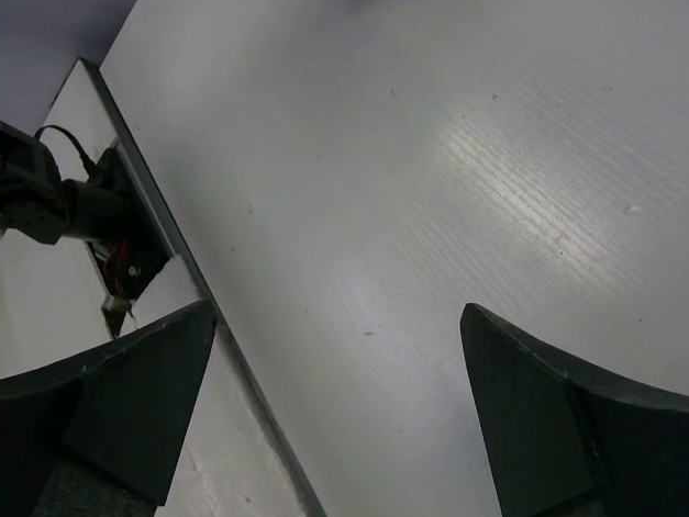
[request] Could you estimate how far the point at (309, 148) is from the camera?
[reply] 0.360 m
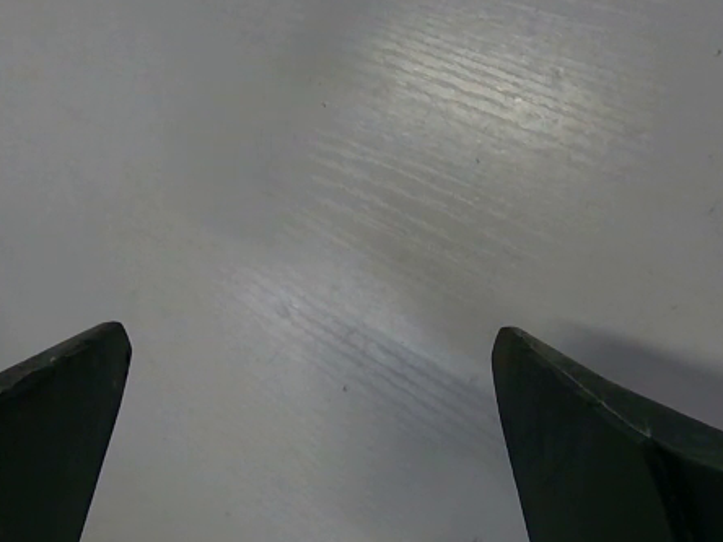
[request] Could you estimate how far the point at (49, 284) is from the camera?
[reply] 0.259 m
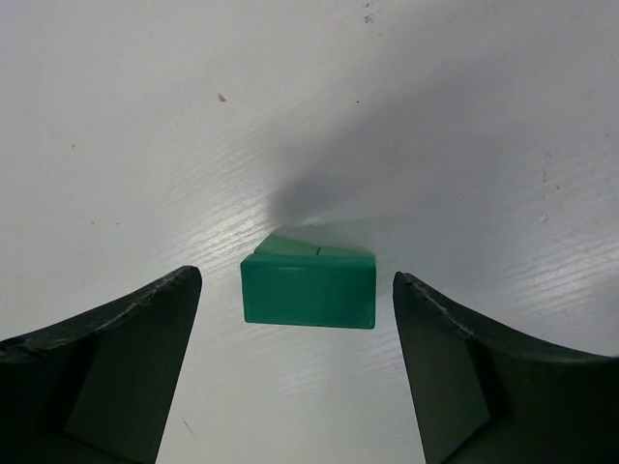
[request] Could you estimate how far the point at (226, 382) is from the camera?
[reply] 0.237 m
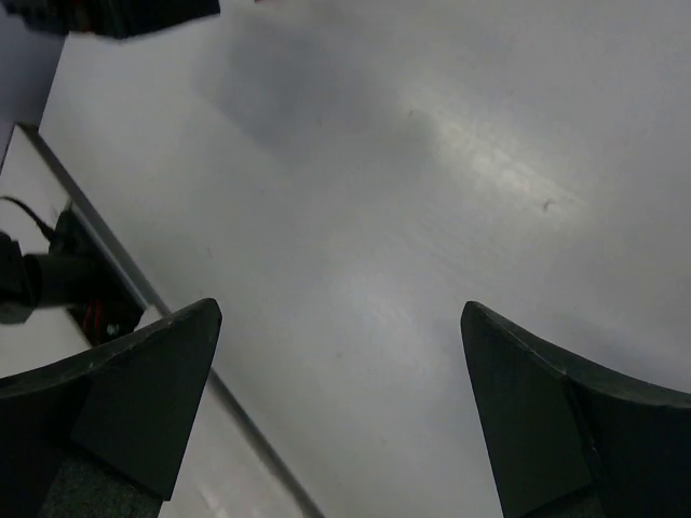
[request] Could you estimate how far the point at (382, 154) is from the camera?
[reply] 0.296 m
